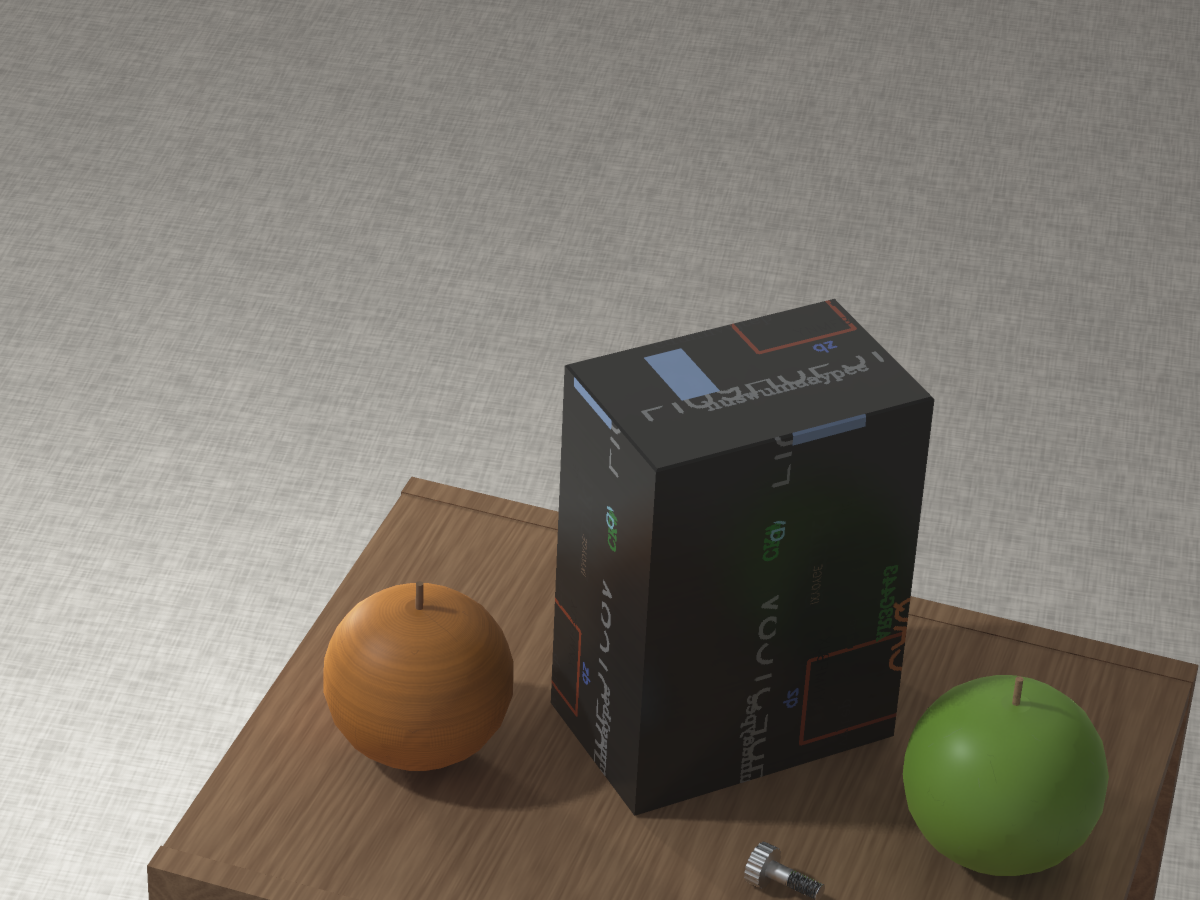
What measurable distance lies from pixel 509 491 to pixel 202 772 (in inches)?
12.84

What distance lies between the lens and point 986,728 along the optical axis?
1.053 m

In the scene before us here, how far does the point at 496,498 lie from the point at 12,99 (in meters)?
1.338

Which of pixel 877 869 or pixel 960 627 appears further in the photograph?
pixel 960 627

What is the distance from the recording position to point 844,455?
1.051 m

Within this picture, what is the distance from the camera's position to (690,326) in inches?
89.37

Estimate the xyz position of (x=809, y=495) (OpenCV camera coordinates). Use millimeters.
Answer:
(67, 15, 1054)

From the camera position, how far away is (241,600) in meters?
2.003

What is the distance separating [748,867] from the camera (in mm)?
1067

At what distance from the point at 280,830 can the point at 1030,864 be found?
0.245m

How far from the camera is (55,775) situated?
1.867m

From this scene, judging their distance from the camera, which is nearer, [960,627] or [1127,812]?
[1127,812]

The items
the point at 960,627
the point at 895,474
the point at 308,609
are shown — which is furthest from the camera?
the point at 308,609

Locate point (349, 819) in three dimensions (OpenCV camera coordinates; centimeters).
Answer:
(-8.3, 12.2, 109.3)

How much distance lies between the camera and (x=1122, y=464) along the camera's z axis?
7.078 ft

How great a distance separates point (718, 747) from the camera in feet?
3.608

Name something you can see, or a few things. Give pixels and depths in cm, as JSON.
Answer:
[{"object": "box", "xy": [735, 551], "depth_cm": 105.2}]

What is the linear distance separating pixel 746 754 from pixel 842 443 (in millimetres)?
124
